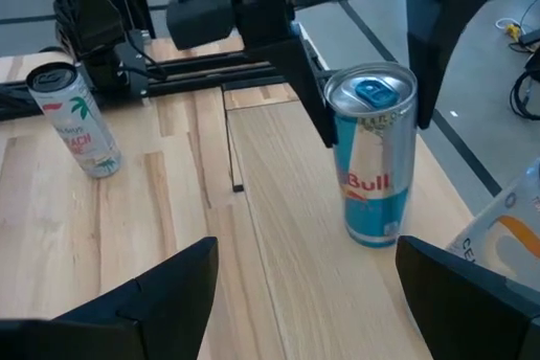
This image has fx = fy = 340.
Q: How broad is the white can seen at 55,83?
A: Roughly 0.055 m
